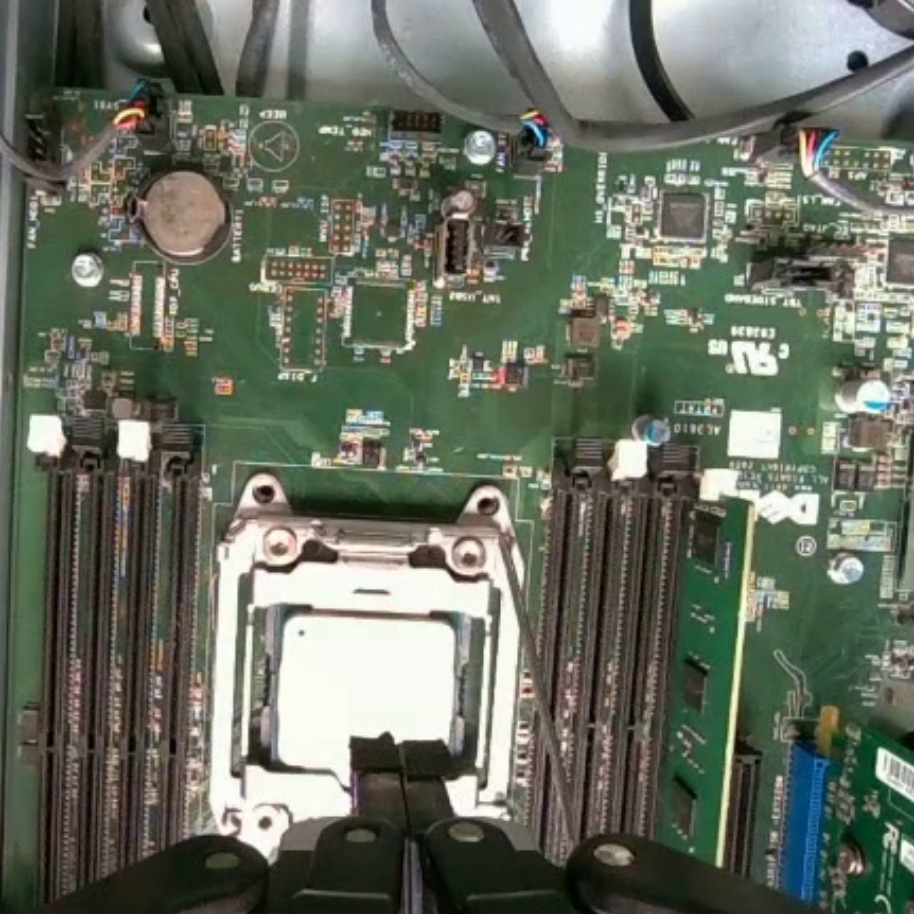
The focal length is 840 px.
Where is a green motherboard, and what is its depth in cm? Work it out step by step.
Pixel: (382, 312)
Opposite edges: (15, 504), (908, 504)
Apparent size = 908 - 15 = 893 px
True size ≈ 22.6 cm
Distance = focal length · true size / apparent size = 840 · 22.6 / 893 = 21.3 cm
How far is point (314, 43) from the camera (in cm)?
21.8
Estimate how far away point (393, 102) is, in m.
0.218
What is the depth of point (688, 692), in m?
0.199
